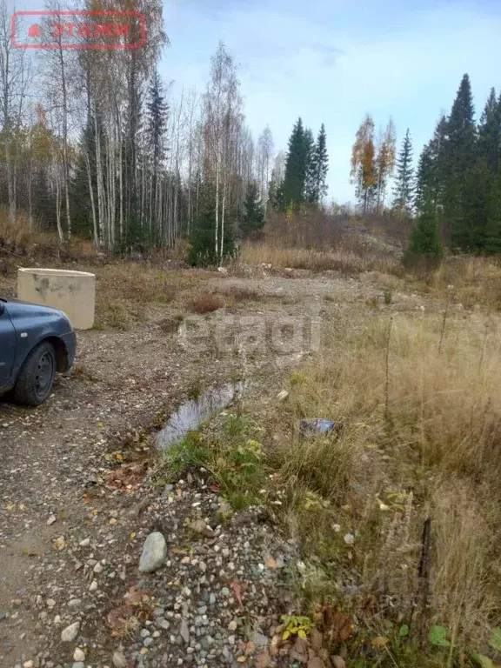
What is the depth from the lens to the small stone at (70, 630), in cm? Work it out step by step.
Edge pixels: (61, 640), (79, 625)
True span parallel to the image plane ≈ 11.8 cm
Span in pixels = √((79 − 61)² + (640 − 625)²) = 23 px
Focal length ≈ 420 px
Distance = focal length × true span / span in pixels = 420 × 11.8 / 23 = 215.5 cm
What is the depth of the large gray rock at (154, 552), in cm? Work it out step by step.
Edge pixels: (159, 531), (149, 573)
True span parallel to the image plane ≈ 25.5 cm
Span in pixels = √((159 − 149)² + (573 − 531)²) = 43 px
Distance = focal length × true span / span in pixels = 420 × 25.5 / 43 = 249.1 cm
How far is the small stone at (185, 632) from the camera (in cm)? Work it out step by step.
Edge pixels: (183, 617), (185, 643)
True span parallel to the image plane ≈ 13.4 cm
Span in pixels = √((185 − 183)² + (643 − 617)²) = 26 px
Distance = focal length × true span / span in pixels = 420 × 13.4 / 26 = 216.5 cm
